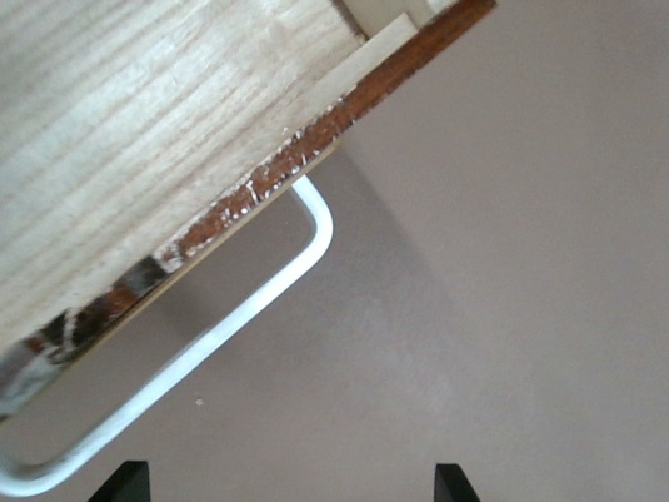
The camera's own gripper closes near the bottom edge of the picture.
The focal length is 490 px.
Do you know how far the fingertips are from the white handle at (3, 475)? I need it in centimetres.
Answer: 9.8 centimetres
